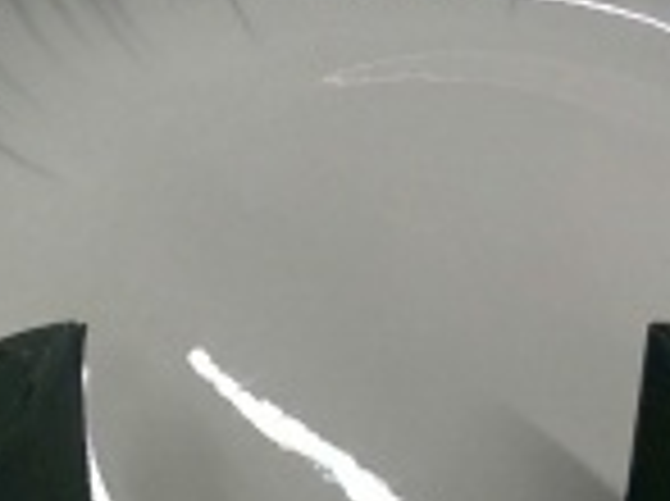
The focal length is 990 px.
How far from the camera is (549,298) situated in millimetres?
136

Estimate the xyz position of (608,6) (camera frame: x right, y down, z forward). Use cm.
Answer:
(4.5, -4.0, 17.1)

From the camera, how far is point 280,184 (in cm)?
14.8

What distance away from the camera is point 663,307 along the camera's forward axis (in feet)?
0.44

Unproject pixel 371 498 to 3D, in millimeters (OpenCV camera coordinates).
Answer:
(4, 29, 114)

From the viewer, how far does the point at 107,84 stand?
152mm

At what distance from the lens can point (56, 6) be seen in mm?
150

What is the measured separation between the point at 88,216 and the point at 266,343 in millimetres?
32

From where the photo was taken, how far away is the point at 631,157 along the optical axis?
0.503 feet

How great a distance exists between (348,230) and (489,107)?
0.114 feet

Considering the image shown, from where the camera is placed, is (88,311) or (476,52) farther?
(476,52)

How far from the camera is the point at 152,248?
0.14 m

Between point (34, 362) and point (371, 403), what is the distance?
0.05 meters

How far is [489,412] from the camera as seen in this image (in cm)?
12.3

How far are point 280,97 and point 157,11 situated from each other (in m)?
0.02

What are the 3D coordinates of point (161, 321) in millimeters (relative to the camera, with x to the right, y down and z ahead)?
(-23, 10, 130)

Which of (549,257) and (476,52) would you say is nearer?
(549,257)

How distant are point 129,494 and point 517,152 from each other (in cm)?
8.0

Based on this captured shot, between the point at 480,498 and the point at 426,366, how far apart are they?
2.0cm

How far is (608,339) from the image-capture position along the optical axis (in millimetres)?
131
